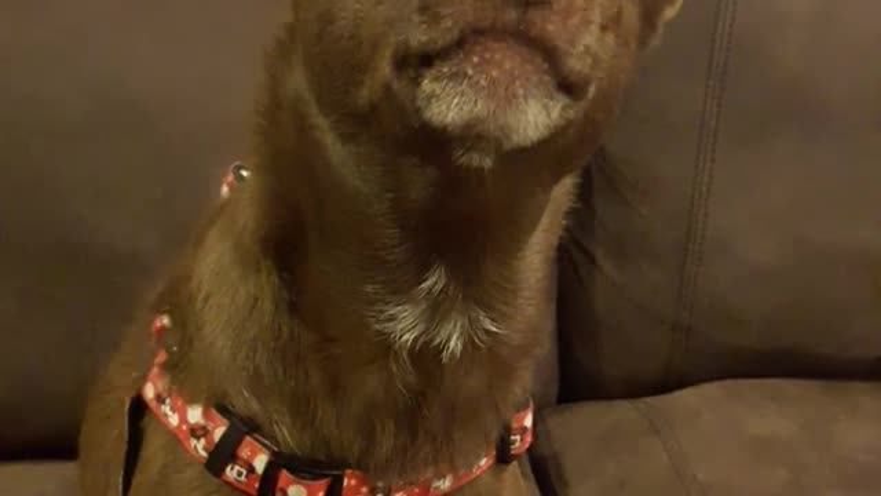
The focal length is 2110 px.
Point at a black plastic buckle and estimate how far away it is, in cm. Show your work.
Position in the image: (227, 442)
Endpoints: (215, 476), (236, 415)
Span in pixels = √((236 − 215)² + (476 − 415)²) = 65 px
Real span ≈ 2.6 cm
Depth = focal length × real span / span in pixels = 2110 × 2.6 / 65 = 84.4 cm
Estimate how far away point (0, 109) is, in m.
1.084
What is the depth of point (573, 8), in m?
0.801
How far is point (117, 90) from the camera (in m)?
1.087
